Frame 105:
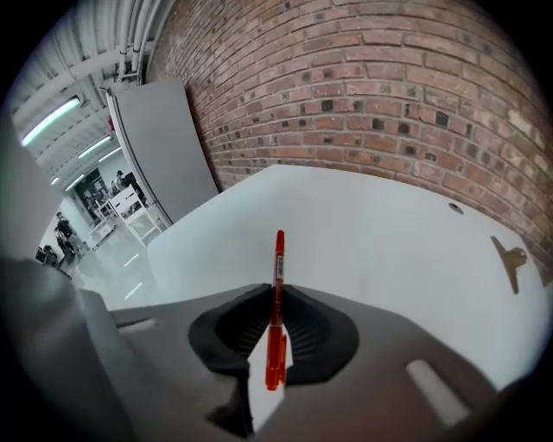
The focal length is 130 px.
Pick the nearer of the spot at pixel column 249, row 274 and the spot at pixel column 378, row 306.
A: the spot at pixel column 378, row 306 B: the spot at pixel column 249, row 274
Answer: A
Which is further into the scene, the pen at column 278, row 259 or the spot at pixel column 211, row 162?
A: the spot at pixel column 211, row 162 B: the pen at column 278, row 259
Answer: A
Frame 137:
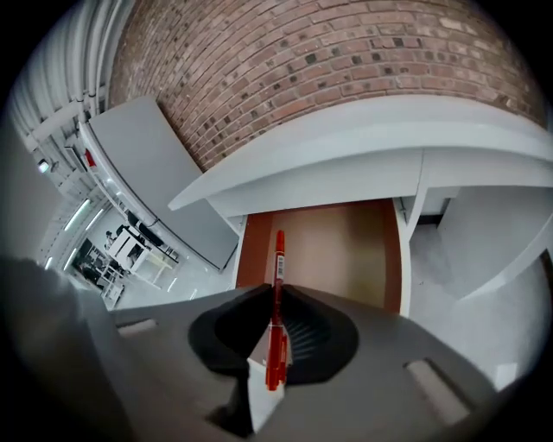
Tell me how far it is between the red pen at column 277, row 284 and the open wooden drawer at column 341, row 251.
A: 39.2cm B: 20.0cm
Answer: B
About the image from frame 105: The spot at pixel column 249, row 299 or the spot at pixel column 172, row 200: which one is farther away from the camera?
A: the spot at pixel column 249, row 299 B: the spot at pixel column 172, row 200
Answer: B
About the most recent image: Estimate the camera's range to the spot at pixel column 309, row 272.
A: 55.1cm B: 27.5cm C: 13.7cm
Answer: B
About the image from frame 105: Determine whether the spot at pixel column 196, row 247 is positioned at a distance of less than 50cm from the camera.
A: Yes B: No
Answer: A
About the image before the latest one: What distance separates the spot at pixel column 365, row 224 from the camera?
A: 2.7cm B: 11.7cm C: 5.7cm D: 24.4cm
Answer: D
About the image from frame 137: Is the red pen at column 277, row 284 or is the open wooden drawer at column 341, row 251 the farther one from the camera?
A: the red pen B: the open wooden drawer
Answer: B
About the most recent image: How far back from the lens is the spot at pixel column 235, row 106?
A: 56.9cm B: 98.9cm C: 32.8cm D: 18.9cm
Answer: A
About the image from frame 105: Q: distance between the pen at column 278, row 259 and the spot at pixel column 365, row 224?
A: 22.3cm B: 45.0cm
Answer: A
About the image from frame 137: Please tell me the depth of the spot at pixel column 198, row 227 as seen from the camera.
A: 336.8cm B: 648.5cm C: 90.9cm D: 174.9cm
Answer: C
